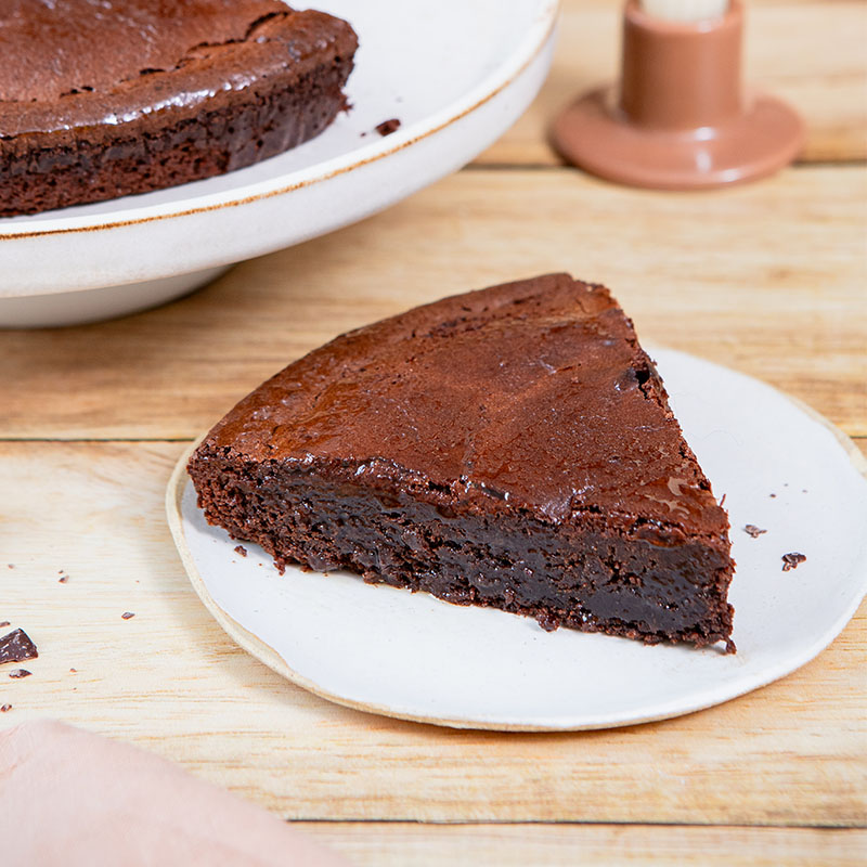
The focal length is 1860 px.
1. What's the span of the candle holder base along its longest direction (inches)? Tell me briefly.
It's 2.9 in long.
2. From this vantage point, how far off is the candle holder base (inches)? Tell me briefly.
Around 21.5 in.
